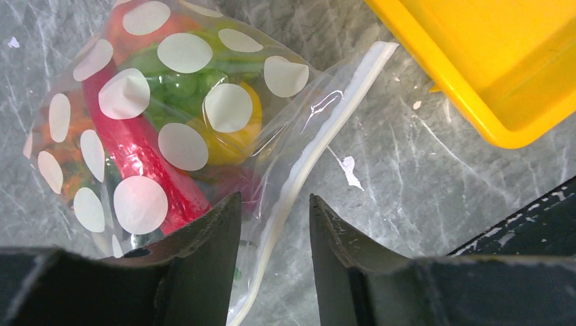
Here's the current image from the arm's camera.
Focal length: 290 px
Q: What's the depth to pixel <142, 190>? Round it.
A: 15cm
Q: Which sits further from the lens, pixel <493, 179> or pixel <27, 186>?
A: Pixel <27, 186>
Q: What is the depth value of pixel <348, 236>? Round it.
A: 9cm
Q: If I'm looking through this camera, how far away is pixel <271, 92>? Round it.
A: 18cm
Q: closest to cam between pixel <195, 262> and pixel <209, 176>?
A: Pixel <195, 262>
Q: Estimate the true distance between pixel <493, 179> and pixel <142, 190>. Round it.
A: 28cm
